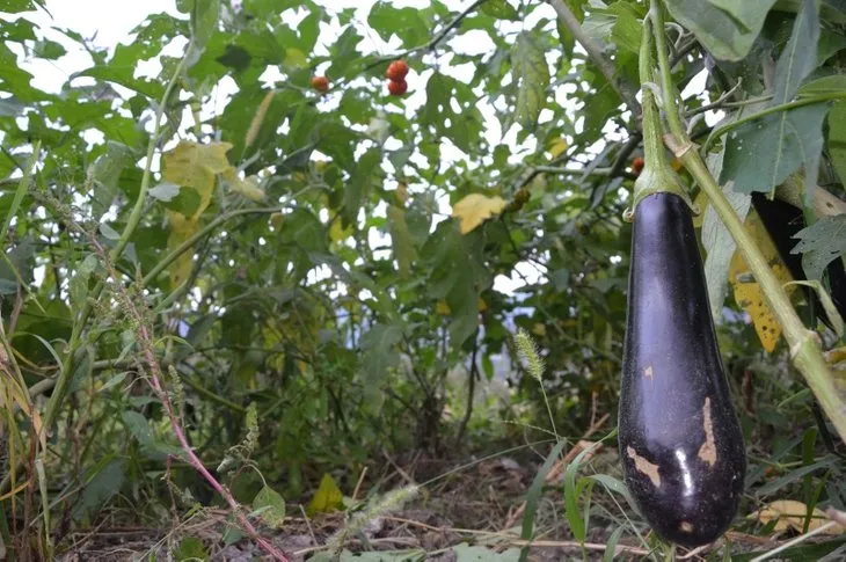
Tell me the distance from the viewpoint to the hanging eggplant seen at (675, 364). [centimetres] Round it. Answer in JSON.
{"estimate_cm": 77}
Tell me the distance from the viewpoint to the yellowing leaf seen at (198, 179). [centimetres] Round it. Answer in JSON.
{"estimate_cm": 122}
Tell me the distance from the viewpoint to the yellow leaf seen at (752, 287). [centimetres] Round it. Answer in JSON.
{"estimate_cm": 102}
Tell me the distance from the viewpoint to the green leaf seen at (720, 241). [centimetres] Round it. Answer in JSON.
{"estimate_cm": 88}
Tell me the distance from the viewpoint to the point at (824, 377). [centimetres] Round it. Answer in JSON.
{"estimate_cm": 71}
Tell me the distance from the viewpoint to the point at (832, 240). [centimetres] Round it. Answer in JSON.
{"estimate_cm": 88}
